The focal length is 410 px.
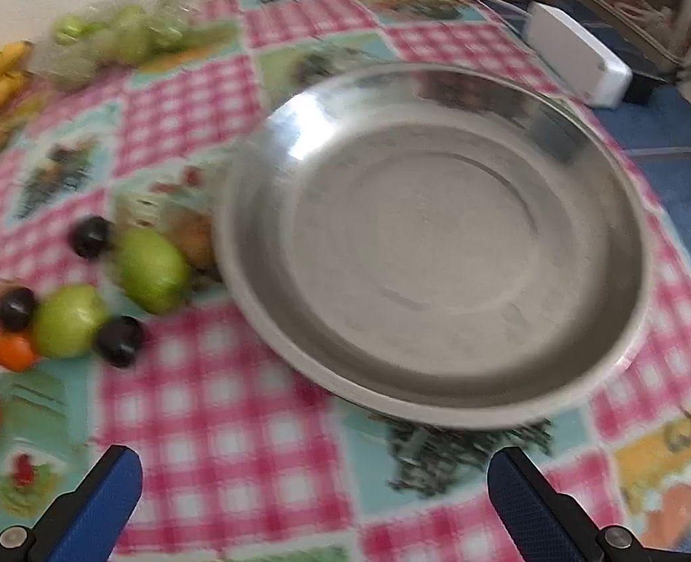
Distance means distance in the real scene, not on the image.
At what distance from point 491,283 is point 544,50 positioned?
270 mm

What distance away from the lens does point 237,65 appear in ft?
1.063

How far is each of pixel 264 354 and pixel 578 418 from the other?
0.158 metres

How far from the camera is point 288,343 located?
0.529 feet

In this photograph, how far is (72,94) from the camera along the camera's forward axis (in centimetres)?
34.7

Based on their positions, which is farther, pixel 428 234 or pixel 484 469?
pixel 428 234

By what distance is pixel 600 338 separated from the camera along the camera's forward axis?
16.7 centimetres

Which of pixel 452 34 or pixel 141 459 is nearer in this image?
pixel 141 459

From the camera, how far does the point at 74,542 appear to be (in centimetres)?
5.7

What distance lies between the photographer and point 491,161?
249 mm

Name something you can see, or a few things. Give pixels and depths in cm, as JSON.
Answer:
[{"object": "white box", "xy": [579, 53], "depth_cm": 27.1}, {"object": "wide steel plate", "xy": [448, 382], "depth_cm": 18.0}]

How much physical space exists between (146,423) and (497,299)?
0.189 meters

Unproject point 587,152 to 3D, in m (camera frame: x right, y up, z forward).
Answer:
(0.153, 0.085, 0.218)

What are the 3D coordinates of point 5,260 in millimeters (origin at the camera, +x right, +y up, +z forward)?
(-266, 26, 243)

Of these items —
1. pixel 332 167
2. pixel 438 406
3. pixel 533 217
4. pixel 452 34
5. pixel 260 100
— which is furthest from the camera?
pixel 452 34

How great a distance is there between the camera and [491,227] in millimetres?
225

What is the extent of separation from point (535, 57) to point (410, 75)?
0.549ft

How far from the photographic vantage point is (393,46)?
32.4 centimetres
